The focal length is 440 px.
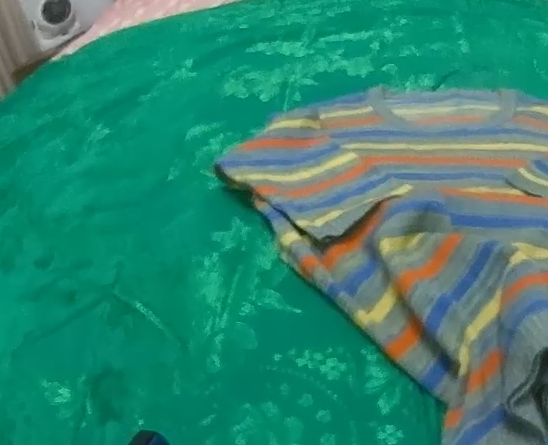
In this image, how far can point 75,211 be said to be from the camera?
16.50 inches

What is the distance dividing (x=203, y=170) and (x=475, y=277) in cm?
26.9

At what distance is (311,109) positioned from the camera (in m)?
0.474

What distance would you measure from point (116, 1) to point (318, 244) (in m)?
1.706

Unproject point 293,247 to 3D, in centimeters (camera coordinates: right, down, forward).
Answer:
(1.3, 1.7, 30.1)

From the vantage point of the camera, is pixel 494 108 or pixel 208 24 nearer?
pixel 494 108

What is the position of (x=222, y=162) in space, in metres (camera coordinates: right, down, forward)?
(-0.043, -0.051, 0.368)

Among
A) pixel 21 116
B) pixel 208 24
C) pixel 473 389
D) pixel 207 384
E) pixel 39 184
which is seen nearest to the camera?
pixel 473 389

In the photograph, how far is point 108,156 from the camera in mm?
493

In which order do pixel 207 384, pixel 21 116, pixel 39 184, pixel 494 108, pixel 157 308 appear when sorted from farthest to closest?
pixel 21 116, pixel 39 184, pixel 494 108, pixel 157 308, pixel 207 384

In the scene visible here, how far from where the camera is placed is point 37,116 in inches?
27.83

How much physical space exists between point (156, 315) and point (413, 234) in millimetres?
182

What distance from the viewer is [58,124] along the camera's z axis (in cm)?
63.1

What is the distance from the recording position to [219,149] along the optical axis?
443mm

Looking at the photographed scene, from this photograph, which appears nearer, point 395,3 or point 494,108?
point 494,108

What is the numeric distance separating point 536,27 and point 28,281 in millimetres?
831

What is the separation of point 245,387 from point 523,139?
337mm

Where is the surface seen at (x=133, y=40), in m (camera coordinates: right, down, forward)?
(-0.339, -0.433, 0.947)

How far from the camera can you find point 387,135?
0.411 m

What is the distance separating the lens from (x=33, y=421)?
0.246m

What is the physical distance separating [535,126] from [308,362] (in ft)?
1.106

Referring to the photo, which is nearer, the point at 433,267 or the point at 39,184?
the point at 433,267

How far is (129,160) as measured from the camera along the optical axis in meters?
0.470
